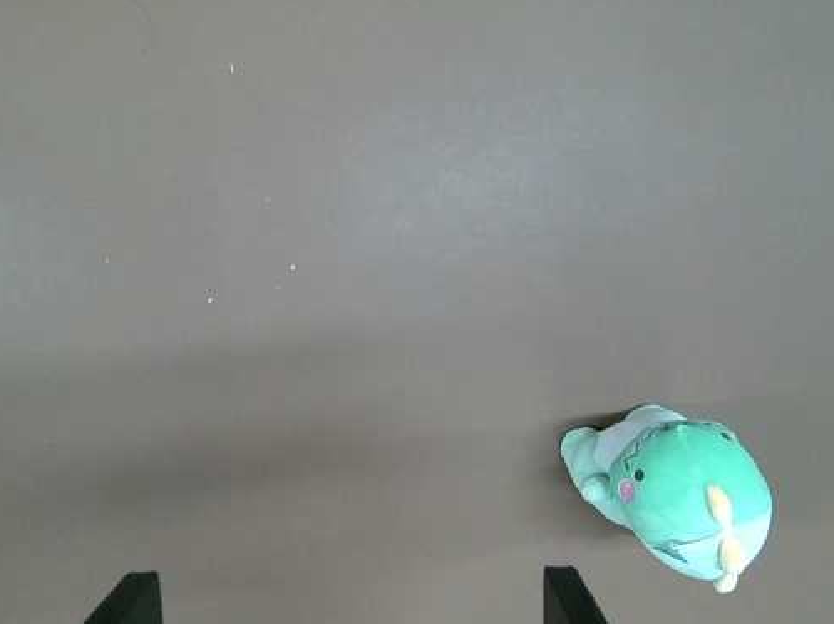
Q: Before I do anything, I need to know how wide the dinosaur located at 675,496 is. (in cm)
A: 9.8 centimetres
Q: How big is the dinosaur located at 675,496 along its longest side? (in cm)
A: 14.9 centimetres
